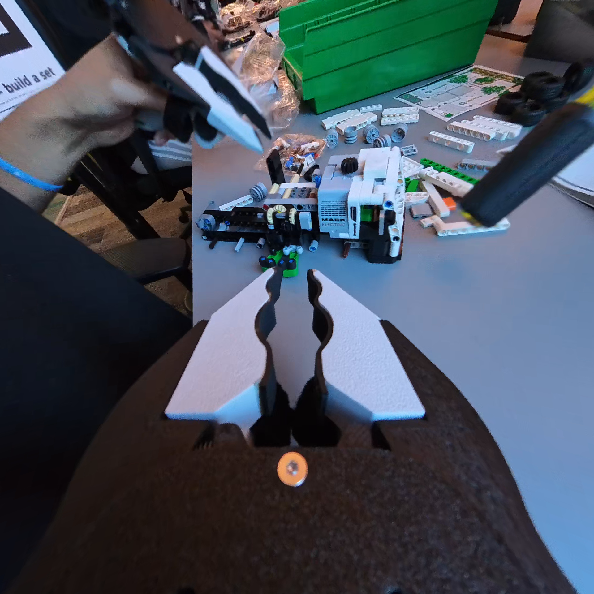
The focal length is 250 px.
Of the truck model at pixel (360, 199) and pixel (380, 140), the one nearer the lens is the truck model at pixel (360, 199).
Pixel (506, 189) lies at roughly 15 cm from the camera.
Taking depth into account, pixel (448, 359) and the truck model at pixel (360, 199) are 12 cm apart.
